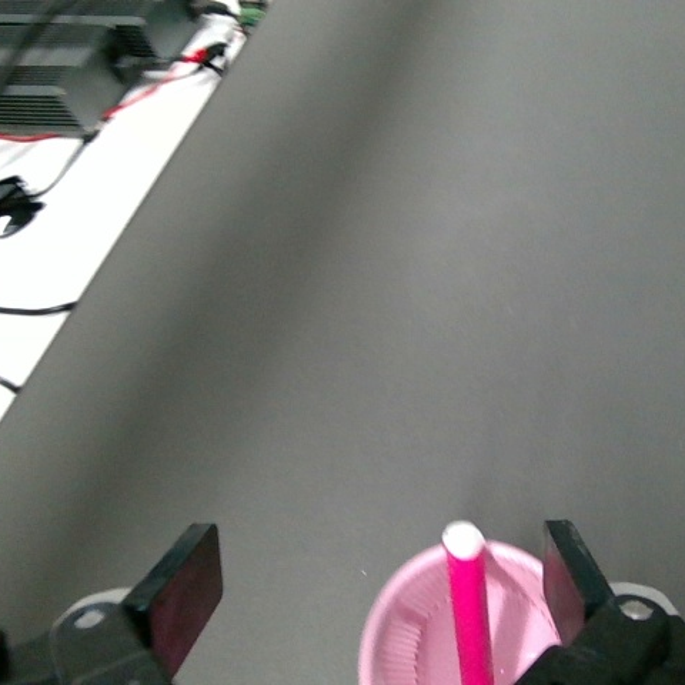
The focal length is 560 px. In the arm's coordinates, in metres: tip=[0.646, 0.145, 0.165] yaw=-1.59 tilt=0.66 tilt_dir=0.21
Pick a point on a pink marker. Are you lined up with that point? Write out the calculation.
Pink marker: pixel (463, 541)
Spot straight below the gripper: (438, 601)
Offset right in the picture ≈ 0.018 m
Offset up in the picture ≈ 0.015 m
Picture right, in the arm's axes = (cos(yaw), sin(yaw)) = (cos(-1.59), sin(-1.59)) = (-0.019, -1.000)
Picture up, in the arm's axes = (-sin(yaw), cos(yaw)) = (1.000, -0.019)
Move = offset right · picture right + offset up · picture up = 0.018 · (-0.019, -1.000) + 0.015 · (1.000, -0.019) = (0.015, -0.018) m
Target = tip + move = (0.646, 0.145) + (0.015, -0.018) = (0.661, 0.127) m
Length of the move = √(0.015² + (-0.018)²) = 0.023 m
Lined up (within 0.02 m)? 0.023 ≥ 0.02, so no
